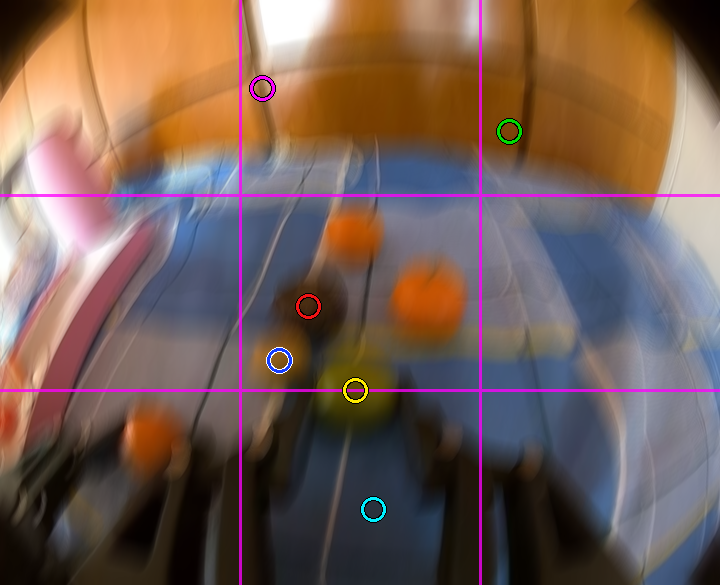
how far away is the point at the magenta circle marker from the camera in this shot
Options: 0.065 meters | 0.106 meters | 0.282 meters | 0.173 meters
0.282 meters
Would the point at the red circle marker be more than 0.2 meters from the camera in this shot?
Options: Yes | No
No
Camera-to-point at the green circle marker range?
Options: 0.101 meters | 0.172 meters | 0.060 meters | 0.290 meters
0.290 meters
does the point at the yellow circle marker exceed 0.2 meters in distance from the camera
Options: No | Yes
No
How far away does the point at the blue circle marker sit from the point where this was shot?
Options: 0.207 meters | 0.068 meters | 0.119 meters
0.119 meters
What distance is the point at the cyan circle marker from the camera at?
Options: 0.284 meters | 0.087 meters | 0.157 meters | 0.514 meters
0.087 meters
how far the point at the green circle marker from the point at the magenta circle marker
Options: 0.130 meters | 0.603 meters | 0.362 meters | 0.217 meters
0.362 meters
